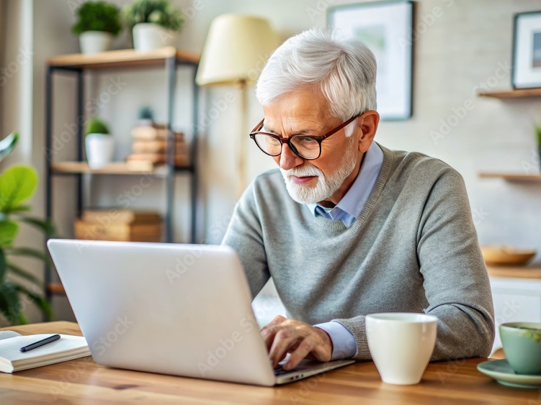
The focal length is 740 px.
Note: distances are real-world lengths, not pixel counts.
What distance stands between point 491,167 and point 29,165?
2381 mm

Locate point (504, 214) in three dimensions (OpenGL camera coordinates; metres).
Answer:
(1.09, -0.06, -3.43)

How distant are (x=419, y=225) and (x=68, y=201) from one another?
120 inches

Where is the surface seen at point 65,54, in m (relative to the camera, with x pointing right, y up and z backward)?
(-1.16, 0.84, -4.20)

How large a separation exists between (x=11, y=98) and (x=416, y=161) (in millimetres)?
2920

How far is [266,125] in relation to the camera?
1.63 m

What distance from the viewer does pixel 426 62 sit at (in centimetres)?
355

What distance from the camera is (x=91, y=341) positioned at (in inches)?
48.9

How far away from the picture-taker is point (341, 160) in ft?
5.52

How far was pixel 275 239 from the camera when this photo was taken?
6.01 ft

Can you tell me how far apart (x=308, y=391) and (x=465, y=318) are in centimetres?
42

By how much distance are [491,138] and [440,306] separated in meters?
2.23

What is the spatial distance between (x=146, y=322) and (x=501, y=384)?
0.54 meters

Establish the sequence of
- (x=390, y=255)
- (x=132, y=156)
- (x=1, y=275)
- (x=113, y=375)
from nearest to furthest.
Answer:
(x=113, y=375), (x=390, y=255), (x=1, y=275), (x=132, y=156)

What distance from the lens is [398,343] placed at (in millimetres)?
1070

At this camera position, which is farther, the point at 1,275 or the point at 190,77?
the point at 190,77

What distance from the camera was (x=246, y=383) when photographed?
1.10m

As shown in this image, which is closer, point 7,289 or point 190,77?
point 7,289

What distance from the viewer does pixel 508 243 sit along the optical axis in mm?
3421

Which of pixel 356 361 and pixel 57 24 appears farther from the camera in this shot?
pixel 57 24

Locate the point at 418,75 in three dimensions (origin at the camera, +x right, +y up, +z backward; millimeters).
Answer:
(712, 615, -3569)

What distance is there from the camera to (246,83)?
3.72m

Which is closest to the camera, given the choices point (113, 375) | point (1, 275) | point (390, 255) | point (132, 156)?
point (113, 375)
